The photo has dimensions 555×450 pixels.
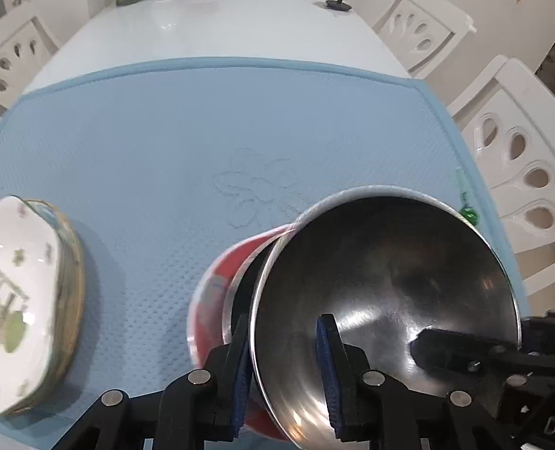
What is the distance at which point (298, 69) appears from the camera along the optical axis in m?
0.373

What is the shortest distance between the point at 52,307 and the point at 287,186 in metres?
0.217

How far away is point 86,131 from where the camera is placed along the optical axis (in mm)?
277

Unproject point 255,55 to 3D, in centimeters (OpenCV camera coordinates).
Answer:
(-3.6, -26.9, 40.1)

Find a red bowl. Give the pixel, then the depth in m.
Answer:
(217, 282), 0.145 m

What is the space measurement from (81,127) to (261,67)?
0.819 feet

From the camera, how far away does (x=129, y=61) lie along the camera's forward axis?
37.3 cm

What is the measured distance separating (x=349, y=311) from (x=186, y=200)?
0.566 feet

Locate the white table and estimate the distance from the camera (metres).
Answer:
(217, 28), 0.456 metres

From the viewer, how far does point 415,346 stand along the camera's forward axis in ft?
0.396

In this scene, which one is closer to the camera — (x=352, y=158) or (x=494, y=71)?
(x=352, y=158)

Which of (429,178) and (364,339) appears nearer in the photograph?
(364,339)

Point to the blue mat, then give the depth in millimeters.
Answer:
[192,146], 277 millimeters

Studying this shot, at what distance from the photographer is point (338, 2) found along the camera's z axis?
617mm

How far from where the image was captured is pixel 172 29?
1.467 feet

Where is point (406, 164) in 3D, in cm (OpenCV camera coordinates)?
(14.5, -7.1, 30.1)

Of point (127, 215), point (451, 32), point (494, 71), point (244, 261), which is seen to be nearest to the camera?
point (244, 261)

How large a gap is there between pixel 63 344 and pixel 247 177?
0.675 ft

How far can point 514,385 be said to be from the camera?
58 mm

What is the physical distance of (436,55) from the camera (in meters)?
0.490
